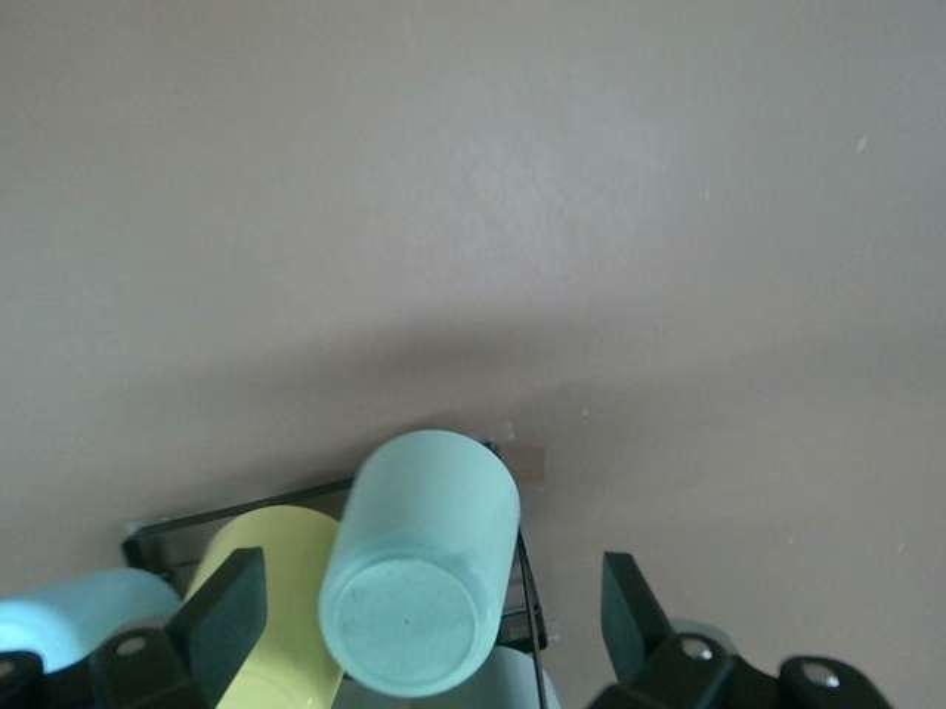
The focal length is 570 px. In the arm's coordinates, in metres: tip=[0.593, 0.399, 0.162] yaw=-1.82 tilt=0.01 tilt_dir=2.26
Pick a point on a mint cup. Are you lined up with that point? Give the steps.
Mint cup: pixel (422, 584)
Going straight down, the gripper lands at: (444, 526)
Gap right in the image ≈ -0.006 m
Gap up in the image ≈ -0.015 m
Image right, in the arm's axes = (cos(yaw), sin(yaw)) = (cos(-1.82), sin(-1.82)) = (-0.247, -0.969)
Image up, in the arm's axes = (-sin(yaw), cos(yaw)) = (0.969, -0.247)
Move = gap right · image right + gap up · image up = -0.006 · (-0.247, -0.969) + (-0.015) · (0.969, -0.247) = (-0.013, 0.010) m
New position = tip + move = (0.593, 0.399) + (-0.013, 0.010) = (0.580, 0.409) m
Distance to move = √((-0.013)² + 0.010²) = 0.016 m
Lined up (within 0.02 m)? 0.016 < 0.02, so yes
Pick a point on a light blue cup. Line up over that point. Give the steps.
Light blue cup: pixel (74, 613)
Going straight down, the gripper lands at: (444, 526)
Gap right in the image ≈ -0.137 m
Gap up in the image ≈ -0.039 m
Image right, in the arm's axes = (cos(yaw), sin(yaw)) = (cos(-1.82), sin(-1.82)) = (-0.247, -0.969)
Image up, in the arm's axes = (-sin(yaw), cos(yaw)) = (0.969, -0.247)
Move = gap right · image right + gap up · image up = -0.137 · (-0.247, -0.969) + (-0.039) · (0.969, -0.247) = (-0.004, 0.142) m
New position = tip + move = (0.593, 0.399) + (-0.004, 0.142) = (0.589, 0.541) m
Distance to move = √((-0.004)² + 0.142²) = 0.142 m
Lined up already (within 0.02 m)? 0.142 ≥ 0.02, so no
